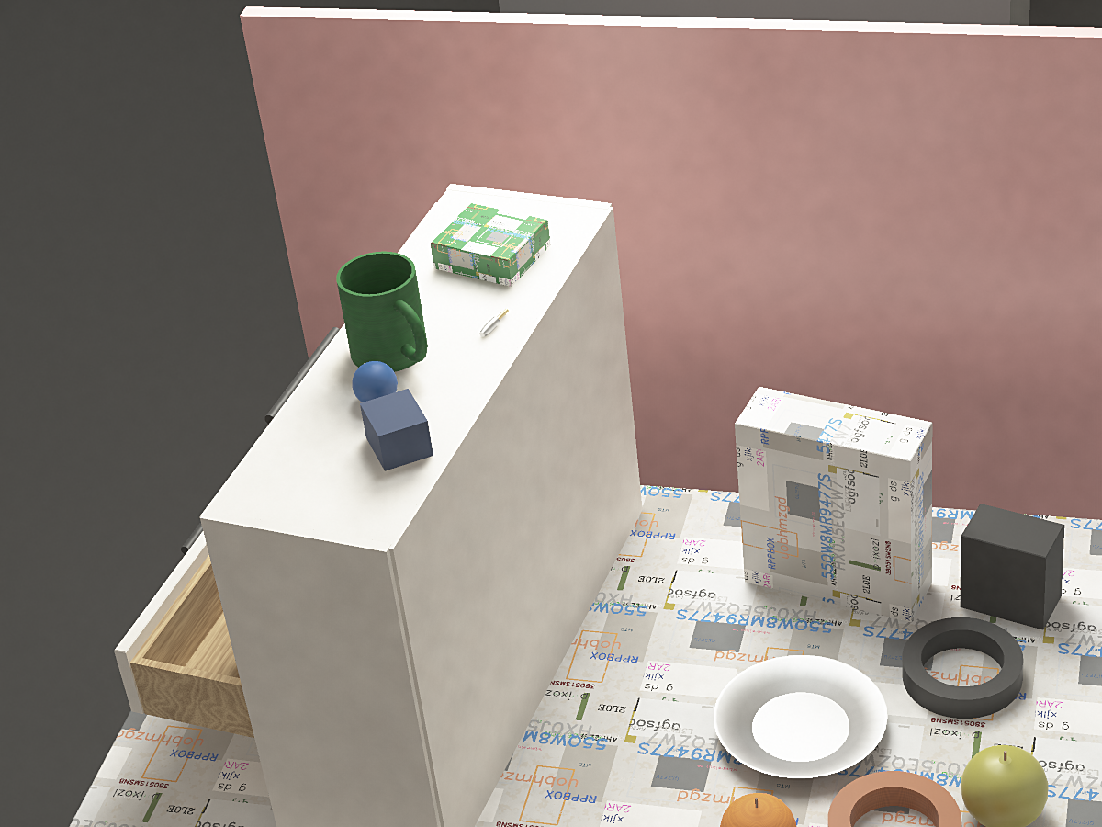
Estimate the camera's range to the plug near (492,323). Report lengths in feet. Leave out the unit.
6.6
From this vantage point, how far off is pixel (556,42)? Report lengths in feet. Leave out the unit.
7.6
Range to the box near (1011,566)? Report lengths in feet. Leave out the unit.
7.1
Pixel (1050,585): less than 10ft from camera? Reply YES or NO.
YES
